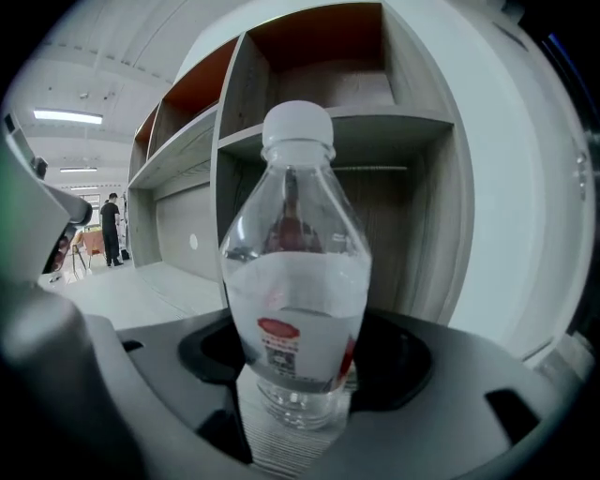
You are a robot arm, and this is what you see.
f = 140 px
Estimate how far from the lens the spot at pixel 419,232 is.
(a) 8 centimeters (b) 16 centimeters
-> b
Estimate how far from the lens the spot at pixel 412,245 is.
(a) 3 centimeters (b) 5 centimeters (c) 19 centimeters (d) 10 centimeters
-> c
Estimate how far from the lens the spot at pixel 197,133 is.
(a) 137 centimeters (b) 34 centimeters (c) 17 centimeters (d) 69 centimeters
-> c
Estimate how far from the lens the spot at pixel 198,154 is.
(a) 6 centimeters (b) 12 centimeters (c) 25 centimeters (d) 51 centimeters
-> c
